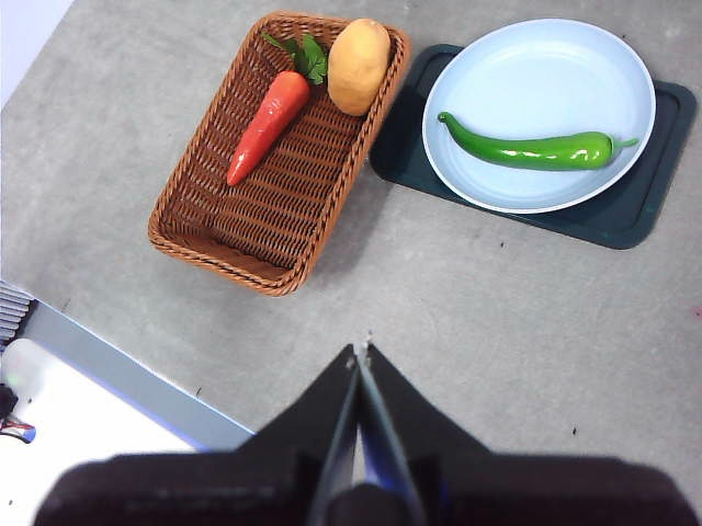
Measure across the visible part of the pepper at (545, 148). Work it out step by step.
Physical size ≈ 14.0 cm
Edge pixels: (452, 136), (613, 157)
Size in pixels = √((613 − 452)² + (157 − 136)²) = 162 px
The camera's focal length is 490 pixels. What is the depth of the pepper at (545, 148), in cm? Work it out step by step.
Distance = focal length × physical size ÷ size in pixels = 490 × 14.0 ÷ 162 = 42.3 cm
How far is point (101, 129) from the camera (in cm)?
66.2
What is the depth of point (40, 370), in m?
0.57
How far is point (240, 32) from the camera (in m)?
0.64
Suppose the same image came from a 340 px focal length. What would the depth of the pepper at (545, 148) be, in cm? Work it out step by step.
Distance = focal length × physical size ÷ size in pixels = 340 × 14.0 ÷ 162 = 29.4 cm
